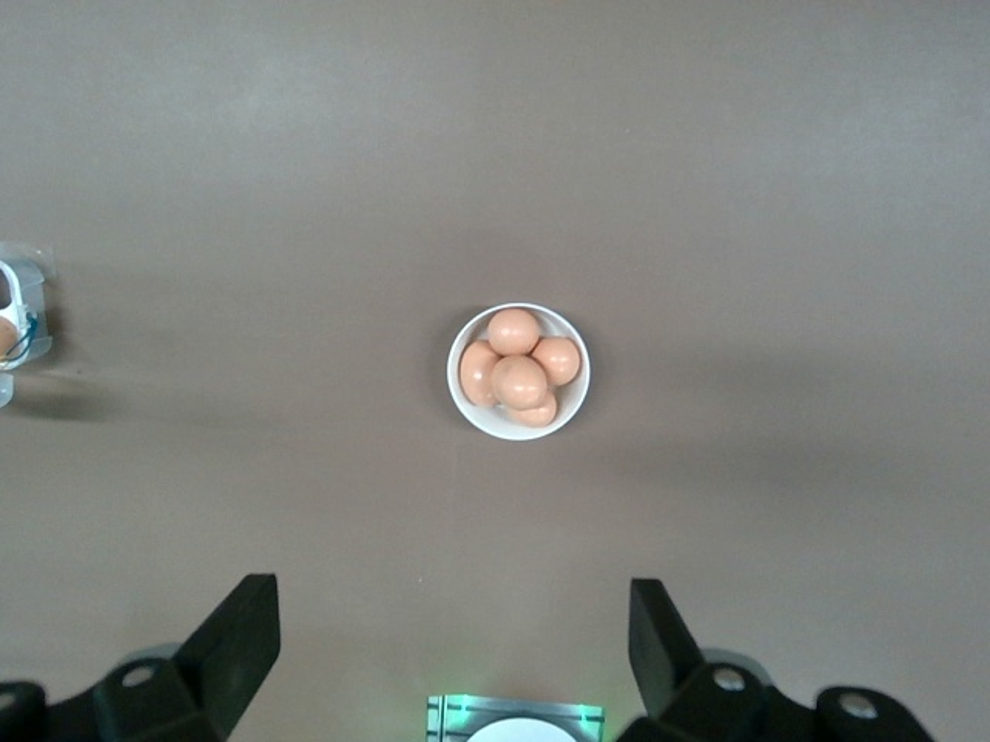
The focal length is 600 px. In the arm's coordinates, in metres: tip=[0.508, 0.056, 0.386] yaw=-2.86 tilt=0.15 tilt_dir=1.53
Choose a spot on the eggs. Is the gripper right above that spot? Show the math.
Eggs: at (520, 376)
Where the gripper would land: (500, 342)
Offset right in the picture ≈ 0.016 m
Offset up in the picture ≈ -0.024 m
Picture right, in the arm's axes = (cos(yaw), sin(yaw)) = (cos(-2.86), sin(-2.86)) = (-0.961, -0.278)
Picture up, in the arm's axes = (-sin(yaw), cos(yaw)) = (0.278, -0.961)
Move = offset right × picture right + offset up × picture up = 0.016 × (-0.961, -0.278) + (-0.024) × (0.278, -0.961) = (-0.022, 0.019) m
Target = tip + move = (0.508, 0.056) + (-0.022, 0.019) = (0.486, 0.075) m
Distance to move = √((-0.022)² + 0.019²) = 0.029 m
Lined up (within 0.02 m)? 0.029 ≥ 0.02, so no
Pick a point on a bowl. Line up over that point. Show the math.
Bowl: at (457, 388)
Where the gripper would land: (500, 342)
Offset right in the picture ≈ -0.038 m
Offset up in the picture ≈ -0.043 m
Picture right, in the arm's axes = (cos(yaw), sin(yaw)) = (cos(-2.86), sin(-2.86)) = (-0.961, -0.278)
Picture up, in the arm's axes = (-sin(yaw), cos(yaw)) = (0.278, -0.961)
Move = offset right × picture right + offset up × picture up = -0.038 × (-0.961, -0.278) + (-0.043) × (0.278, -0.961) = (0.025, 0.052) m
Target = tip + move = (0.508, 0.056) + (0.025, 0.052) = (0.533, 0.108) m
Distance to move = √(0.025² + 0.052²) = 0.058 m
Lined up to begin with (within 0.02 m)? 0.058 ≥ 0.02, so no
